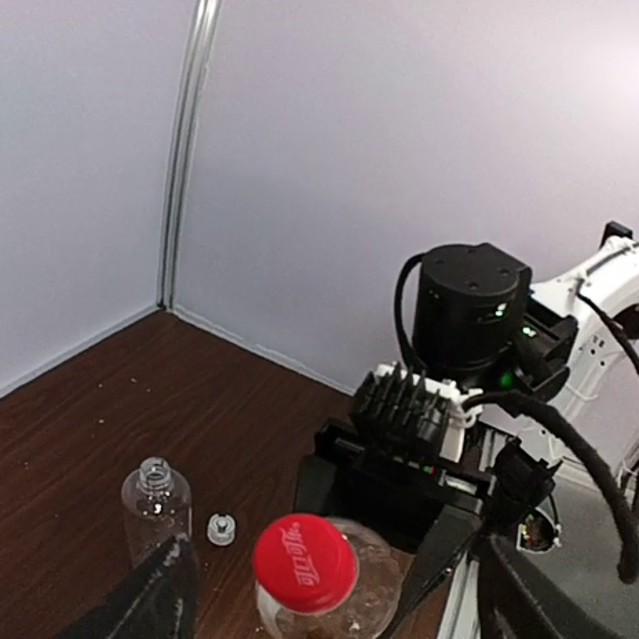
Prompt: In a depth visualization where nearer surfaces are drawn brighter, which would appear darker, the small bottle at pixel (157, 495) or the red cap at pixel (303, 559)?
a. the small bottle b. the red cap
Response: a

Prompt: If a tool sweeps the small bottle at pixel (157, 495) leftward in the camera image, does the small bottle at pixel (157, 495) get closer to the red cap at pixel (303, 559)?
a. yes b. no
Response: b

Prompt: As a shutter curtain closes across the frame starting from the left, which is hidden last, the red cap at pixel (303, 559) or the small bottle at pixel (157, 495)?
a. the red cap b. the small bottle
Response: a

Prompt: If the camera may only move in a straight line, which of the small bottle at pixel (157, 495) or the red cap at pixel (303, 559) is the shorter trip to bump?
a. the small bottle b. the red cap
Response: b

